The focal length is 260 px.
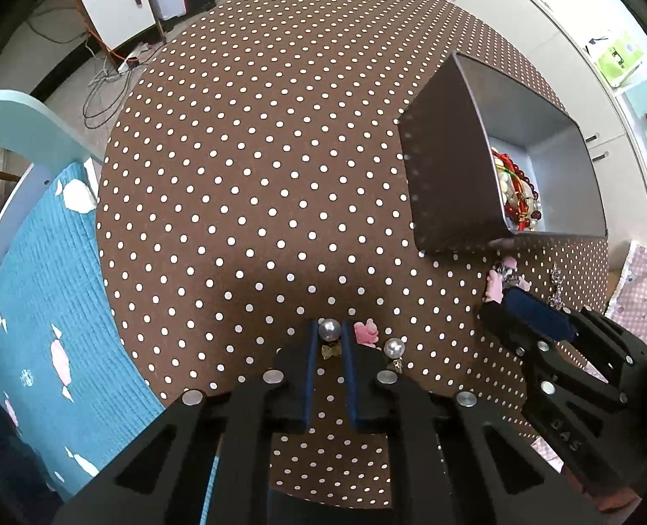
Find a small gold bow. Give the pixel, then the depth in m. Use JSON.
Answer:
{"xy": [330, 352], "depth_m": 0.129}

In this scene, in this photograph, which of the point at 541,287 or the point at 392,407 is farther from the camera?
the point at 541,287

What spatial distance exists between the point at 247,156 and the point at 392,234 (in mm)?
92

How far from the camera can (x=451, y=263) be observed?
0.147 m

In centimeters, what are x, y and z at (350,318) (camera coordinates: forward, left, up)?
(13.4, -1.4, -2.9)

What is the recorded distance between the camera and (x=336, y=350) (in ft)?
0.423

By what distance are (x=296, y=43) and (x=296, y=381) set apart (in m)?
0.212

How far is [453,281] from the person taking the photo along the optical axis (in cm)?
14.7

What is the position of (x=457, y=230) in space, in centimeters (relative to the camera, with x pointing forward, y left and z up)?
(10.5, -6.0, 1.4)

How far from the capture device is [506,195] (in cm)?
15.0

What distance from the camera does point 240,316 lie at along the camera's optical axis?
0.124 metres

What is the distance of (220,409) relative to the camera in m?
0.067

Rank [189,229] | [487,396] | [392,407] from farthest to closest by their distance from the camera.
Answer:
[487,396] > [189,229] > [392,407]

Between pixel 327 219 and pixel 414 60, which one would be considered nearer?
pixel 327 219

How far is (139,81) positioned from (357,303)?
0.722 ft

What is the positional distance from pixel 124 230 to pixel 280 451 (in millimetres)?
155

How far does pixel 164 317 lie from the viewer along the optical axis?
0.383 feet

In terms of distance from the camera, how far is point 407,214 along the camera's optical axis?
144 millimetres
